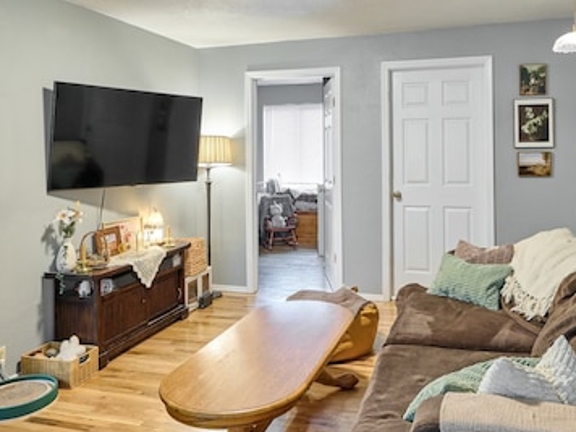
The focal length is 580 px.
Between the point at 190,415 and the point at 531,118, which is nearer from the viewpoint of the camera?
the point at 190,415

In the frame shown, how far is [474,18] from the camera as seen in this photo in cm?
464

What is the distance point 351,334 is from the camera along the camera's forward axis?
3693mm

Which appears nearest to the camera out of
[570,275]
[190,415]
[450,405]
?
[450,405]

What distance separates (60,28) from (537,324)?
11.3 ft

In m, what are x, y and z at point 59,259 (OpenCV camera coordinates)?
(-1.48, 0.28, 3.76)

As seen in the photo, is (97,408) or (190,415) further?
(97,408)

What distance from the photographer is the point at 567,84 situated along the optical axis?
475 centimetres

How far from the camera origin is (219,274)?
5.89 metres

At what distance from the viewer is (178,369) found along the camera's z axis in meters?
2.44

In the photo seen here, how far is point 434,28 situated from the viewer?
4.94 meters

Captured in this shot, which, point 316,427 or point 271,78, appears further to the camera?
point 271,78

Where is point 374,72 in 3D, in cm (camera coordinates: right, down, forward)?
(77, -128, 520)

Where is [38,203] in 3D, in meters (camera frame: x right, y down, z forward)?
(-1.59, -0.08, 3.71)

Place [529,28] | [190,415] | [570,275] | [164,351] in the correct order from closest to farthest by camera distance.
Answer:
[190,415] → [570,275] → [164,351] → [529,28]

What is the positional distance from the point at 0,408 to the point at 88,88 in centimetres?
204

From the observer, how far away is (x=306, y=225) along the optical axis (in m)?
9.16

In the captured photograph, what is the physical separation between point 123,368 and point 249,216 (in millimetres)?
2257

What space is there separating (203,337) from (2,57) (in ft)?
7.64

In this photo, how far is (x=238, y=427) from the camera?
2.20m

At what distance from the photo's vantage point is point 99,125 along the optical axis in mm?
4015

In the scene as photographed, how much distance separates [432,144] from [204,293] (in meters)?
2.47

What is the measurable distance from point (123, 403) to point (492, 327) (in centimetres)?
199
